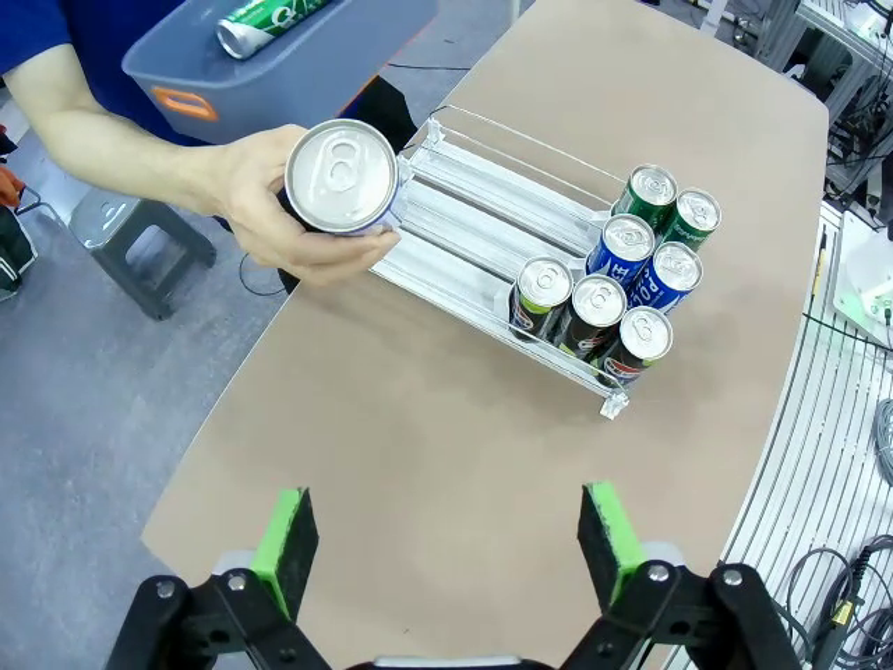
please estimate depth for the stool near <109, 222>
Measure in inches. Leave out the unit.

46.4

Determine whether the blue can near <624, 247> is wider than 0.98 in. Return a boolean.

true

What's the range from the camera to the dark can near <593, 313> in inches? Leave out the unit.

17.3

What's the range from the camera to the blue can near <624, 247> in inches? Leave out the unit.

17.4

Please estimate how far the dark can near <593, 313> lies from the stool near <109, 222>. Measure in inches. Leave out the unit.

53.5

